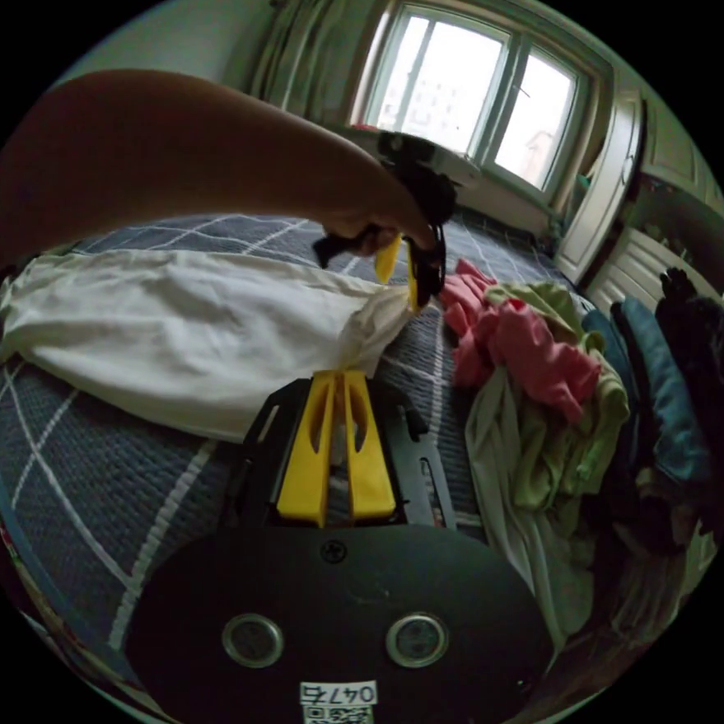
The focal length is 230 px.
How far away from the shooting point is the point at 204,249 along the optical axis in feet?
1.119

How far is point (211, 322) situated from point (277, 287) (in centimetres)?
10.5

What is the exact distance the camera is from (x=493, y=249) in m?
0.907

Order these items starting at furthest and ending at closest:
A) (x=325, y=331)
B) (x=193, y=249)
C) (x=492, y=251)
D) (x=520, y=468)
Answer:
(x=492, y=251)
(x=193, y=249)
(x=325, y=331)
(x=520, y=468)

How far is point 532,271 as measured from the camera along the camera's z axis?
2.914 ft

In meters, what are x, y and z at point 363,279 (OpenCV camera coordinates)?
(0.004, -0.145, 0.395)

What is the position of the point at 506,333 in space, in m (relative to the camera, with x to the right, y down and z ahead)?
(0.136, -0.028, 0.195)

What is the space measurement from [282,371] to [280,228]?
422 mm

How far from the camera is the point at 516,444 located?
19.2cm

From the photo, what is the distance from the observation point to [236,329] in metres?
0.230

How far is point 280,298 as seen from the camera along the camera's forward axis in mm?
276

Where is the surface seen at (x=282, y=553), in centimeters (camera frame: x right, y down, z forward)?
(-1.8, 4.4, 4.0)

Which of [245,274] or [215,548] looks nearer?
[215,548]

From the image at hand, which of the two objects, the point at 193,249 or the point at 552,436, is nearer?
the point at 552,436

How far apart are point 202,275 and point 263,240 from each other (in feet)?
0.635

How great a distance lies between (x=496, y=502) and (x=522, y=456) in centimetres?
5.2

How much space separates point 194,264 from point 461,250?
774 mm

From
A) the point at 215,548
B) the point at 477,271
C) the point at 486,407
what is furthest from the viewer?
the point at 477,271

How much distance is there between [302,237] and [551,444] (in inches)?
21.63

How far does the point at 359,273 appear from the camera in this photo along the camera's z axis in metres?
0.406

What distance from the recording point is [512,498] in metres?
0.162

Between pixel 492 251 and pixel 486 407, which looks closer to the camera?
pixel 486 407

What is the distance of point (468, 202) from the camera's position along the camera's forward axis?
128.7cm
